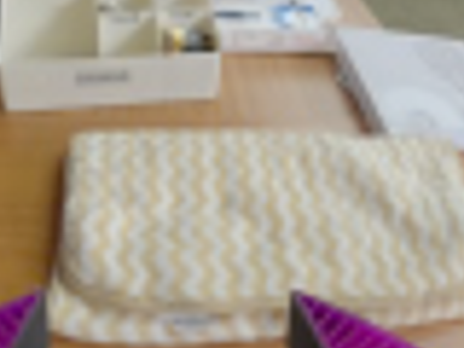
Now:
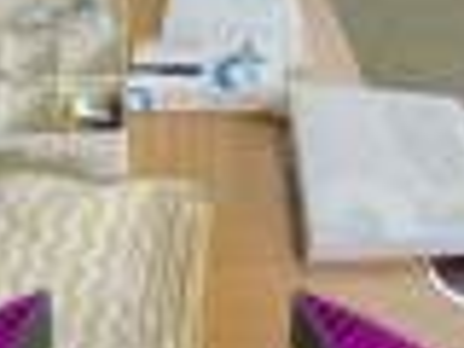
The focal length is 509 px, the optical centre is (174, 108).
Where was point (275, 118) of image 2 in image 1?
[325, 55]
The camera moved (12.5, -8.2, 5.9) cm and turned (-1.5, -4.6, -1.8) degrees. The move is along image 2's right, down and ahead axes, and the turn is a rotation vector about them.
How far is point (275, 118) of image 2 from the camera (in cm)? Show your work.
Match in image 1: (325, 55)
Lens distortion: too large to triangulate
Depth ≈ 51.3 cm
